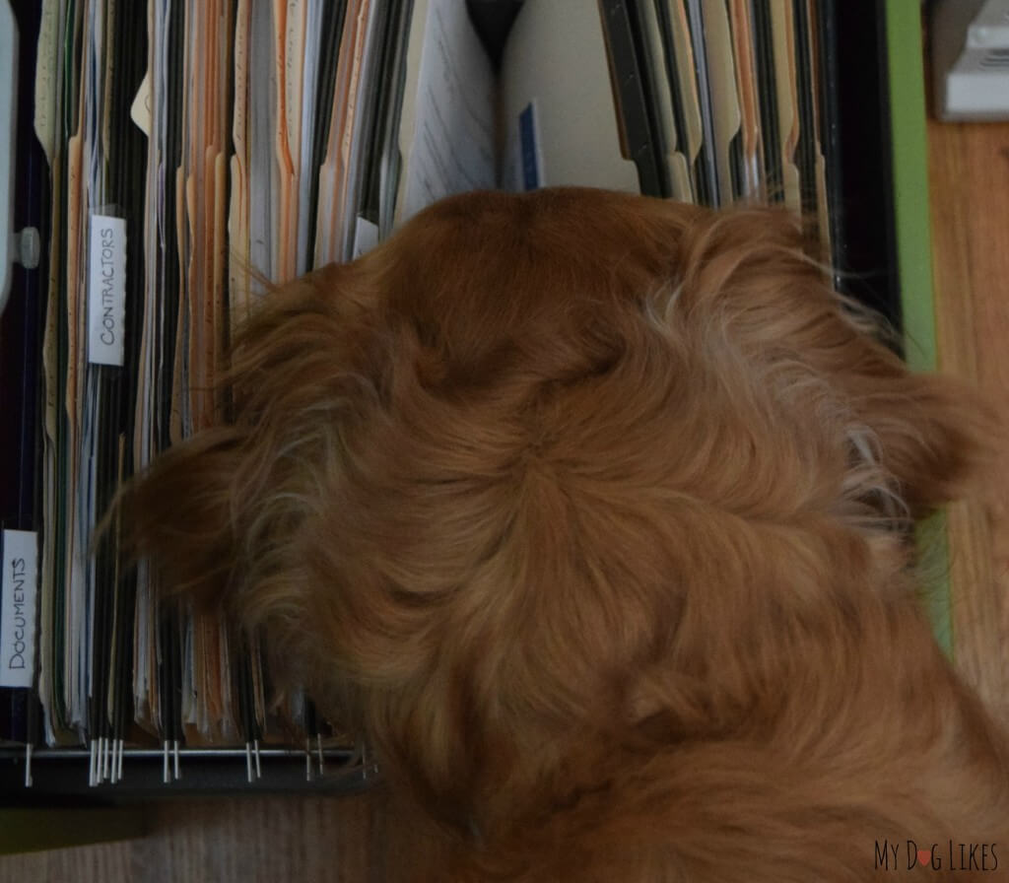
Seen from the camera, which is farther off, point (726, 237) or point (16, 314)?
Farther: point (16, 314)

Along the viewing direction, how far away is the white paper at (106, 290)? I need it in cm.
48.5 centimeters.

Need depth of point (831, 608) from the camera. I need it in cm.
Close to 36.8 centimeters.

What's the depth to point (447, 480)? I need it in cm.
38.2 centimeters from the camera.

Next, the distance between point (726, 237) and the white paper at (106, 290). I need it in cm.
That's roughly 21.5 centimeters.

